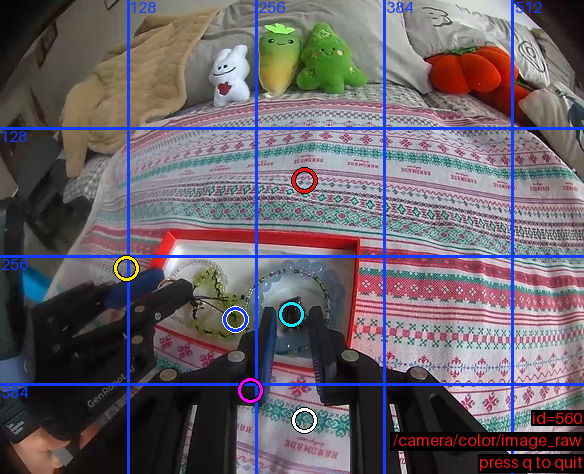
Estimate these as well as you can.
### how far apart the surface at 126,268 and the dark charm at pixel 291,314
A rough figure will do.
around 242 mm

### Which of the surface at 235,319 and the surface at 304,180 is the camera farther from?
the surface at 304,180

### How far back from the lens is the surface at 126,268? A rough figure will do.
around 240 mm

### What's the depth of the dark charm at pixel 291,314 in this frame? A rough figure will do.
around 144 mm

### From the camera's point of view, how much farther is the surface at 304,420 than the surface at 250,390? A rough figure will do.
around 71 mm

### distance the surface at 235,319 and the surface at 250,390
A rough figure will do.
around 95 mm

